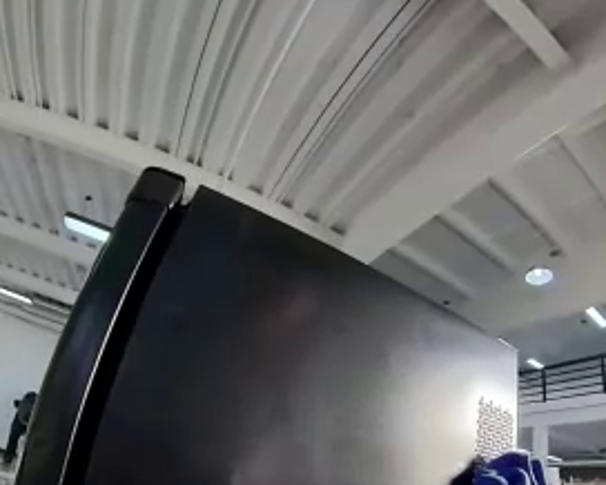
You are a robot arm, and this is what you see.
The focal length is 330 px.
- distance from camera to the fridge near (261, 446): 170mm
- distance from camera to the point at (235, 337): 201mm
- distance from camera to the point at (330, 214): 2796mm
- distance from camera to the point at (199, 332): 193mm
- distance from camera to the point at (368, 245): 2506mm
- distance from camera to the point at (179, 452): 151mm
